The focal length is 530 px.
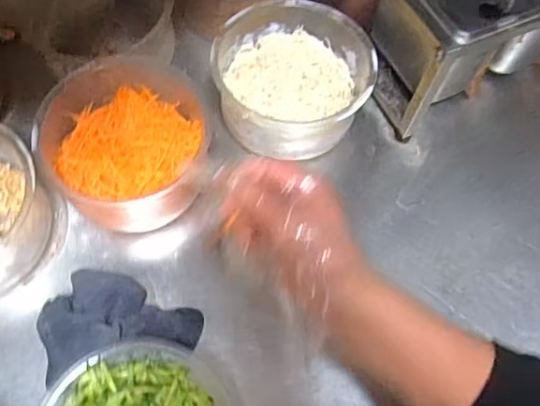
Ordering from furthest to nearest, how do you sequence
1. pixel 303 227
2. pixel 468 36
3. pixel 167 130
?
1. pixel 167 130
2. pixel 468 36
3. pixel 303 227

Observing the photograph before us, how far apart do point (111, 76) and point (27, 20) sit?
0.479ft

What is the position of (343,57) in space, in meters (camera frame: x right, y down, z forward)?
(0.088, -0.175, 0.640)

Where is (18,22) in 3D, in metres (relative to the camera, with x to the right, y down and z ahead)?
(-0.309, -0.220, 0.632)

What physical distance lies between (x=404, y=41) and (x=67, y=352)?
0.495 metres

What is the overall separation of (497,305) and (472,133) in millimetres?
213

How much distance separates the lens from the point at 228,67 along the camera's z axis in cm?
63.2

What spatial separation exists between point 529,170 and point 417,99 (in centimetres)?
17.3

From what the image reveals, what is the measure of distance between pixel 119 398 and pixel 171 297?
13.7cm

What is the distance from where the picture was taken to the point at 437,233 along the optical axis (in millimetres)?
601

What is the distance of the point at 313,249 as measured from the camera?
13.83 inches

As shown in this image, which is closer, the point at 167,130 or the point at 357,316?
the point at 357,316

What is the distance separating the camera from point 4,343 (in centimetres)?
52.3

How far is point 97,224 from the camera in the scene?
558 millimetres

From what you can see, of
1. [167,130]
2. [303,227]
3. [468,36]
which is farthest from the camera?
[167,130]

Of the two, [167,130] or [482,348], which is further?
[167,130]

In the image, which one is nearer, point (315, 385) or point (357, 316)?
point (357, 316)

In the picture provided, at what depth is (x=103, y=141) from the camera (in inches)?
23.13

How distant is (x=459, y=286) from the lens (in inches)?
22.79

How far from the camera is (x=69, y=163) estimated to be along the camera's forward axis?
1.876 feet

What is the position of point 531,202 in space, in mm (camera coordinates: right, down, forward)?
(295, -2, 620)

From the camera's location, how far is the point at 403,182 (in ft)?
2.032

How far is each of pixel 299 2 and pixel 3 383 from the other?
515 millimetres
